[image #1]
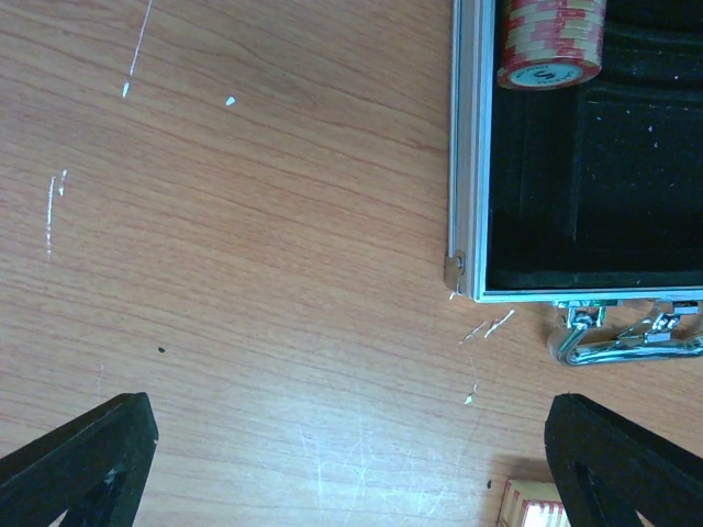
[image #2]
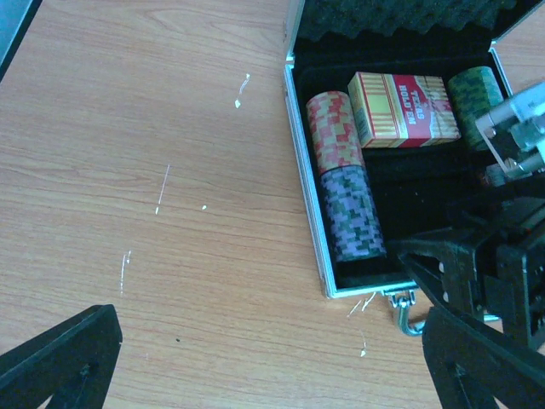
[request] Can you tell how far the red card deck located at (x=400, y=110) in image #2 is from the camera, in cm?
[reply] 28.8 cm
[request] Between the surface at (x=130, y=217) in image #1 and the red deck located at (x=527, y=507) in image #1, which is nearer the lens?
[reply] The surface at (x=130, y=217) in image #1
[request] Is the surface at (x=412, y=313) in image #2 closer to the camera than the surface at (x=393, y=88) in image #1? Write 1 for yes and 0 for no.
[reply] 0
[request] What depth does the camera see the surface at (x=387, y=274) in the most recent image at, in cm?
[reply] 25.7 cm
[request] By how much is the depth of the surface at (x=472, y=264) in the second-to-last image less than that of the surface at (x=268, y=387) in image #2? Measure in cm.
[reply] 7.4 cm
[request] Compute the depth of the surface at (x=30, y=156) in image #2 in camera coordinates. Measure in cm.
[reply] 29.2 cm
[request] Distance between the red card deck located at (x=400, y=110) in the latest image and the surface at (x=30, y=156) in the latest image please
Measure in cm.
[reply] 32.8 cm
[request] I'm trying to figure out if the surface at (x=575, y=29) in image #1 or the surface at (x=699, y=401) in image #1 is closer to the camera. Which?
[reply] The surface at (x=575, y=29) in image #1
